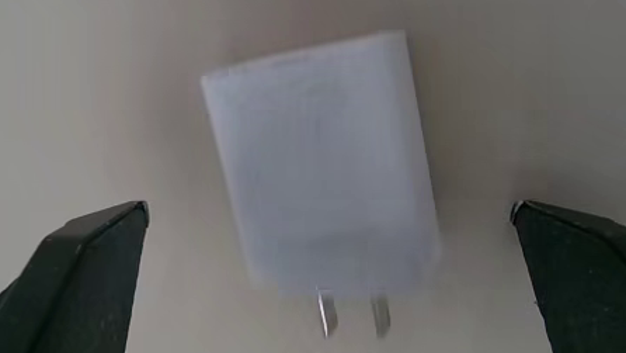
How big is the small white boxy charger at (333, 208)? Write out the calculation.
Real size: about 4.5 cm
Endpoints: (301, 49), (352, 297)
Apparent size = sqrt((352 - 301)^2 + (297 - 49)^2) = 253 px
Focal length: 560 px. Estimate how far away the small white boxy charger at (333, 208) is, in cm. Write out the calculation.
Distance = focal length * real size / apparent size = 560 * 4.5 / 253 = 10.0 cm
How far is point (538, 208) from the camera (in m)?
0.090
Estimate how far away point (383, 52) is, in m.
0.089
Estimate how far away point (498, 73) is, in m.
0.096
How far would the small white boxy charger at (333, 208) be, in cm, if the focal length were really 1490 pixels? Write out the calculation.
Distance = focal length * real size / apparent size = 1490 * 4.5 / 253 = 26.5 cm
